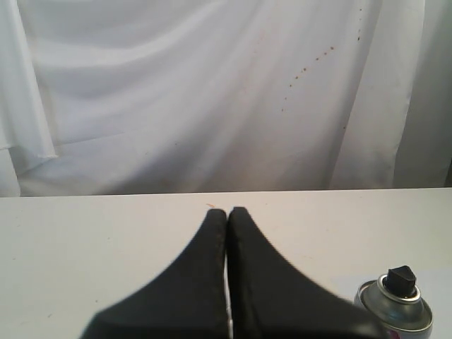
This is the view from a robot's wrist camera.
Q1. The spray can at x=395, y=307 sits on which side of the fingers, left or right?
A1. right

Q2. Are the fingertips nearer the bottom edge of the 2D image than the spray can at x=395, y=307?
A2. no

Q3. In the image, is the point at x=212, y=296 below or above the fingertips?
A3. below

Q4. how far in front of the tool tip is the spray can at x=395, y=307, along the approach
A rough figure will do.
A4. 6 in

